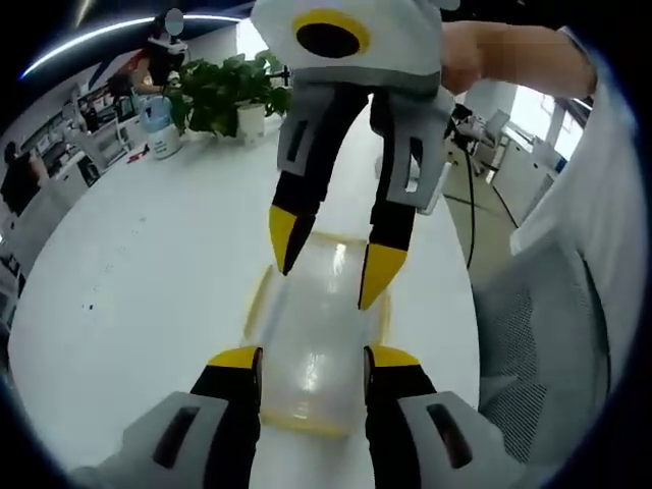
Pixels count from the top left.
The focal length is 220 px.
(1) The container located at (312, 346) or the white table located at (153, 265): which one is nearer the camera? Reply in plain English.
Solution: The container is closest.
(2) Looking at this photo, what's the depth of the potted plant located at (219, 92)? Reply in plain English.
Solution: 362 millimeters or so.
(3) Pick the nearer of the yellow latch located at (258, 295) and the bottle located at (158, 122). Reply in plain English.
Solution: The yellow latch, by the look of it.
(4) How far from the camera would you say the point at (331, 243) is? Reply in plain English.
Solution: It's about 310 millimeters away.
